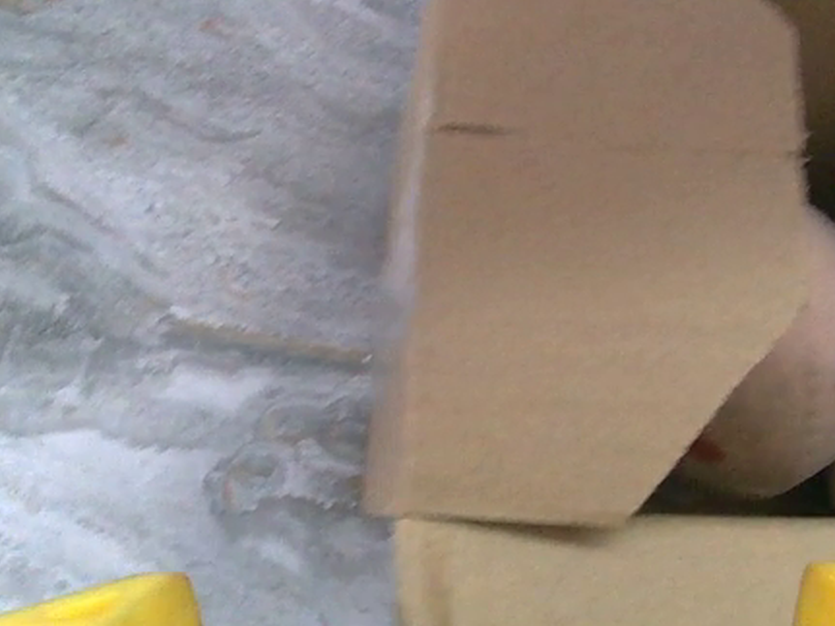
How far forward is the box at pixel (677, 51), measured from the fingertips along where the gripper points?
The box at pixel (677, 51) is 7.9 cm ahead.
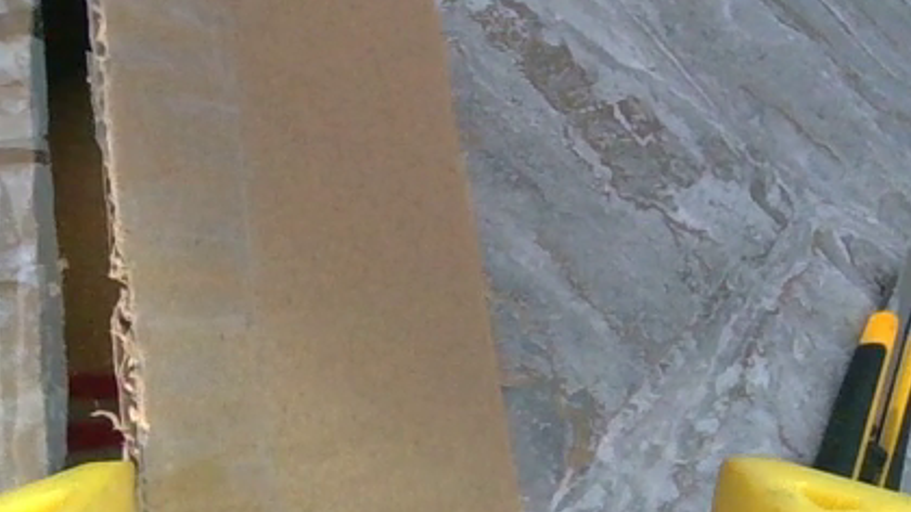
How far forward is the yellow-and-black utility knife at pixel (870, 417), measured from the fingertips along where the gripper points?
The yellow-and-black utility knife at pixel (870, 417) is 21.1 cm ahead.
